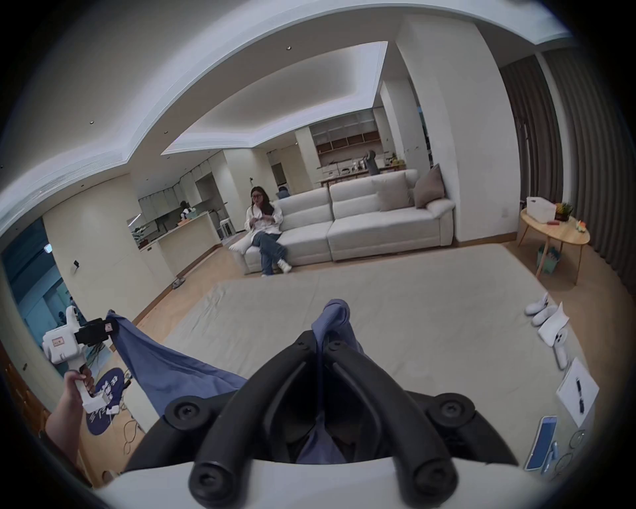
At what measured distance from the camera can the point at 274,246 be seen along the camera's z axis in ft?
6.906

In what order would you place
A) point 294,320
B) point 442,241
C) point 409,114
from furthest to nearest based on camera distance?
point 409,114 > point 442,241 > point 294,320

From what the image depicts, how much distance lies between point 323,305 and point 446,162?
1720 mm

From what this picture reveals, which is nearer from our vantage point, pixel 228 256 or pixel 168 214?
pixel 228 256

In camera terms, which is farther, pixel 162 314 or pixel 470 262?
pixel 162 314

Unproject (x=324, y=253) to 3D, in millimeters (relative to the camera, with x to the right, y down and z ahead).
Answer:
(73, -13, 2078)

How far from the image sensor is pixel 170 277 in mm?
2830

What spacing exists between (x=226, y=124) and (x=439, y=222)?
432.9 cm

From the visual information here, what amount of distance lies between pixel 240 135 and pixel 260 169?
160.0 cm

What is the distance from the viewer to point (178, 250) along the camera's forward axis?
3.231 meters

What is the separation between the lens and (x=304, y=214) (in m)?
2.510

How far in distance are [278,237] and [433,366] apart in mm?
2238

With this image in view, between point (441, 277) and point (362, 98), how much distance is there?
5.085 meters

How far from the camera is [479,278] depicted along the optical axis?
0.615 meters

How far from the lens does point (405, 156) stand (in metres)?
2.901

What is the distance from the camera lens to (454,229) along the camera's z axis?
5.139 feet

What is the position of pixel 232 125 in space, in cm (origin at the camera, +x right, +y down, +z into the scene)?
(-194.8, -296.1, 336.7)

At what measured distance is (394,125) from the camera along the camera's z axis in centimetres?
289.8

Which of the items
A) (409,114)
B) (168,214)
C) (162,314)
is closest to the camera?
(162,314)

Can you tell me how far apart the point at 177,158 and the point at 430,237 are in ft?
15.417

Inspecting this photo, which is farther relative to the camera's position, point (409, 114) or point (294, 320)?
point (409, 114)

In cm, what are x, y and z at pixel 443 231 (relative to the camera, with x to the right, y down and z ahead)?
(123.4, -23.0, 158.2)

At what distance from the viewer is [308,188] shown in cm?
651.6
